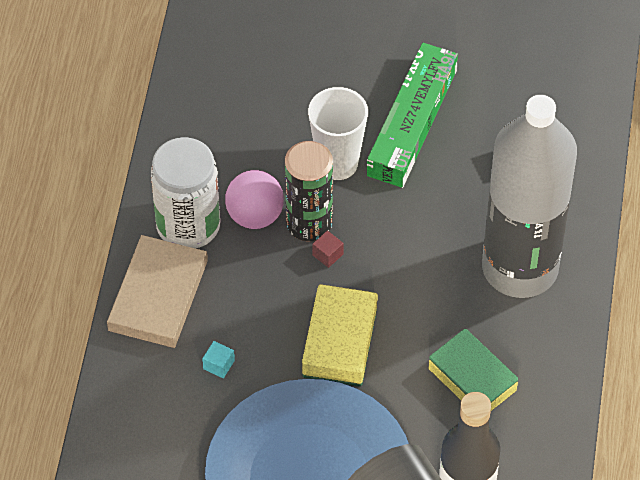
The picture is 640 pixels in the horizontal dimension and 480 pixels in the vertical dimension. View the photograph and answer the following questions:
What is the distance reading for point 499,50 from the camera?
9.746 feet

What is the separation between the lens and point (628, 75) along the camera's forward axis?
295.1cm

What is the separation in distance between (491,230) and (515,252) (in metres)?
0.036

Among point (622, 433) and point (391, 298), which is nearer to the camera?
point (391, 298)

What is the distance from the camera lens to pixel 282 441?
8.806ft

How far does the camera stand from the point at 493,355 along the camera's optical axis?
2715mm

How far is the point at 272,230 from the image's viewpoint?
283.4cm

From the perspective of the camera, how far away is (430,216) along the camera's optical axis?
2844 mm

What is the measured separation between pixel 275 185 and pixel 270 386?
0.243m

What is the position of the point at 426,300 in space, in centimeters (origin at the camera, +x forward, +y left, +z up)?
(278.4, -12.0, -6.8)

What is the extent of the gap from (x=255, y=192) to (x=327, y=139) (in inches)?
3.98

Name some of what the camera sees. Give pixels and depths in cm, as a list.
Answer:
- box (157,291): 276.5 cm
- block (327,249): 279.0 cm

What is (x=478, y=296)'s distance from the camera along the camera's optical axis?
2.787 metres

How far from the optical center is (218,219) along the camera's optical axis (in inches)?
110.65

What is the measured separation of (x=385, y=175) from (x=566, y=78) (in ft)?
0.871

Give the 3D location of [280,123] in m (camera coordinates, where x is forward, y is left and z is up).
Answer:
(2.914, 0.047, 0.138)

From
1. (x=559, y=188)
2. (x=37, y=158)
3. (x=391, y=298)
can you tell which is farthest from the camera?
(x=37, y=158)
